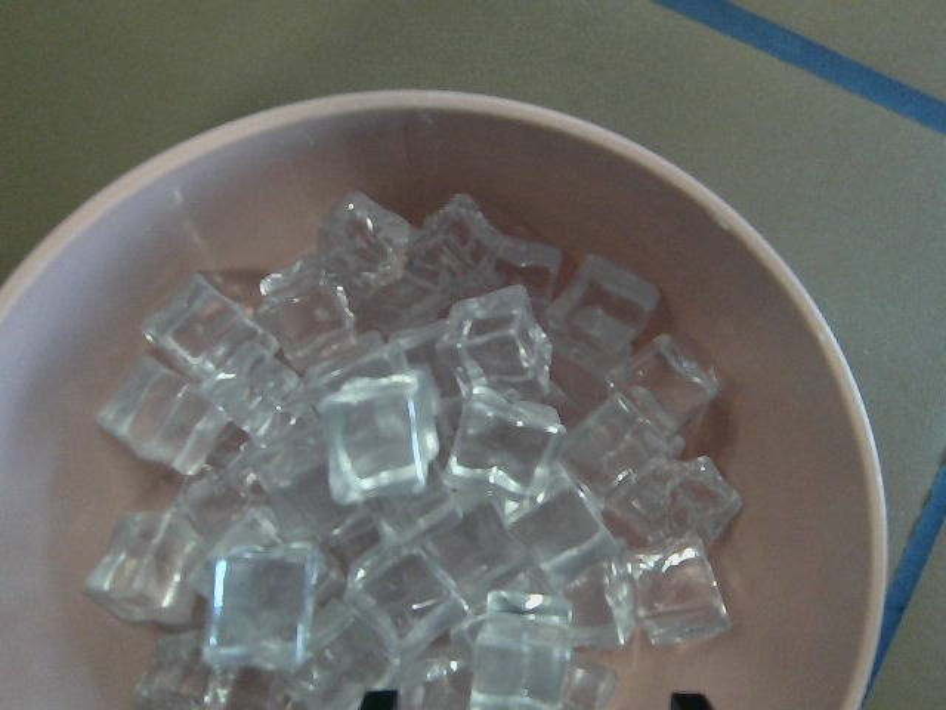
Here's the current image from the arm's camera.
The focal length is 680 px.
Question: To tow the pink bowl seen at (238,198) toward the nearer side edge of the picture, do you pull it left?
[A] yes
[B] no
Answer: [A] yes

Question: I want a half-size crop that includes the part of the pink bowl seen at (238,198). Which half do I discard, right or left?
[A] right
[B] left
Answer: [A] right

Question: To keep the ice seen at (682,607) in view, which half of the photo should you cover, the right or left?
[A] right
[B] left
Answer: [B] left

